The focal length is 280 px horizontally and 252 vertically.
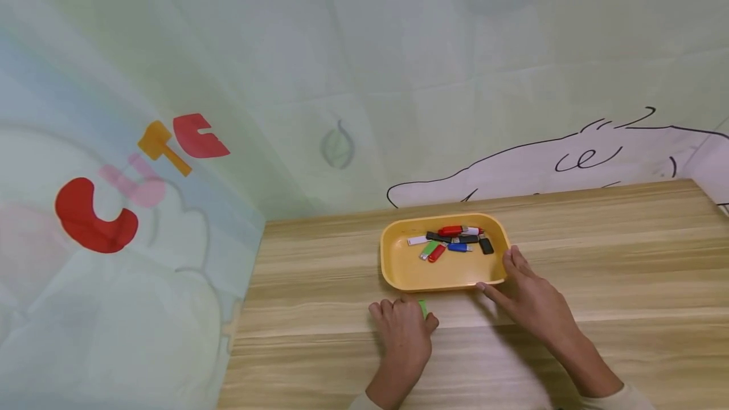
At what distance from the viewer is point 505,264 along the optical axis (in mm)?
489

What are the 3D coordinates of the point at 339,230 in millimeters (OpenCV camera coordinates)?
(-87, 68, 671)

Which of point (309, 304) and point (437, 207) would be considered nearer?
point (309, 304)

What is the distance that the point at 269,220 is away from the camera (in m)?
0.707

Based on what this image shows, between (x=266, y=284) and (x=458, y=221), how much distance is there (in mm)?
451

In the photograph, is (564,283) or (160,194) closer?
(160,194)

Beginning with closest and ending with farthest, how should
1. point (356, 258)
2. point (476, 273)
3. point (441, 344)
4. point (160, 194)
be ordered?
point (160, 194) < point (441, 344) < point (476, 273) < point (356, 258)

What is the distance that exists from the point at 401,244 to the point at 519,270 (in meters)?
0.238

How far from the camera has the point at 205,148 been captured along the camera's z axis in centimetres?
49.2

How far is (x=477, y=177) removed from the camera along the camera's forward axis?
60.6 centimetres

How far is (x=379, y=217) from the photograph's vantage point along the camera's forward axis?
0.677 meters

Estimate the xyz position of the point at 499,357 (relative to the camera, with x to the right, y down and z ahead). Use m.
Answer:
(0.208, 0.286, 0.470)

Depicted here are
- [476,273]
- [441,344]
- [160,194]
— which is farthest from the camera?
[476,273]

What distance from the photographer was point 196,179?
0.487 m

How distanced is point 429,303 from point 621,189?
0.517m

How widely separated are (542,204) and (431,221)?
26.2cm

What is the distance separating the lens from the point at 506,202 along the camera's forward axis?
65.9 centimetres

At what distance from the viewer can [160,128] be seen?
43.3 cm

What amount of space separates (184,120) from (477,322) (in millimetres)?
633

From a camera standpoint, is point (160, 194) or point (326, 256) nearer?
point (160, 194)

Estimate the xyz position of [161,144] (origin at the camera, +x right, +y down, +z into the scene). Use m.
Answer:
(-0.336, -0.105, 0.437)

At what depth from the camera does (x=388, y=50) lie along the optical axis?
0.376 metres

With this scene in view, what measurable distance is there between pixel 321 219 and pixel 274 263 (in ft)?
0.515
